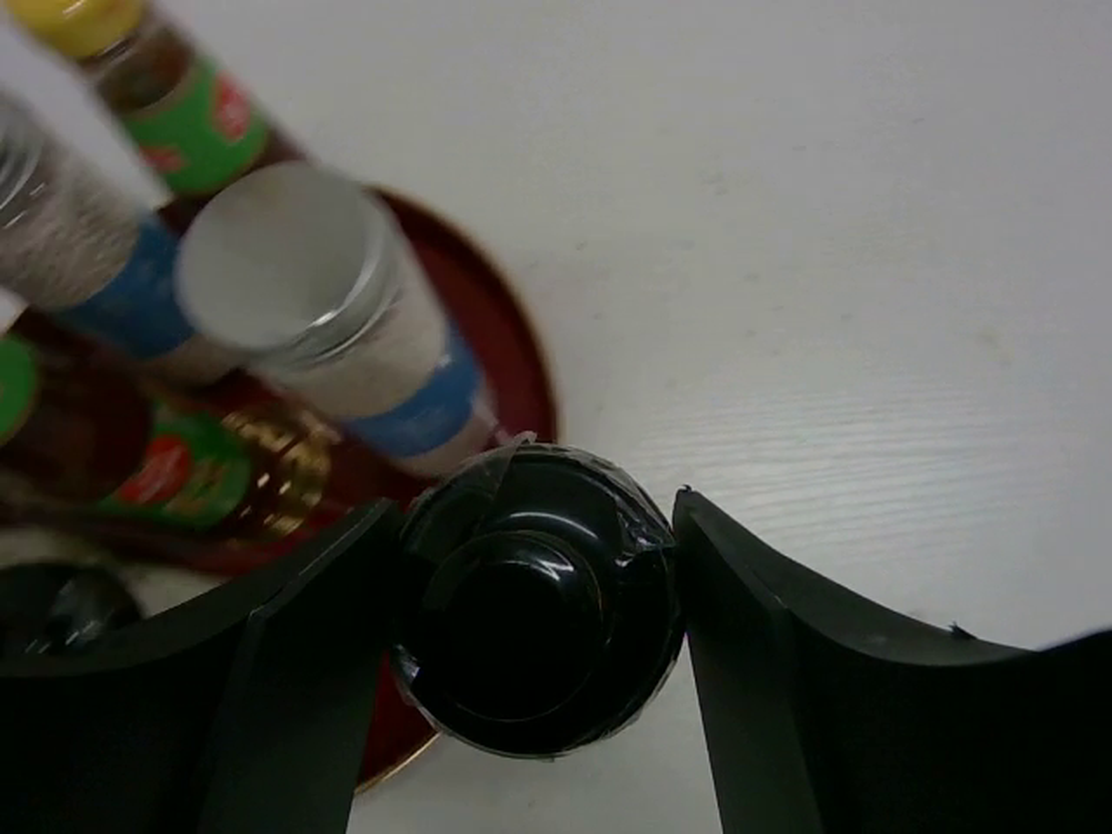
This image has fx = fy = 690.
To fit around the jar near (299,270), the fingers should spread 0.055 metres.
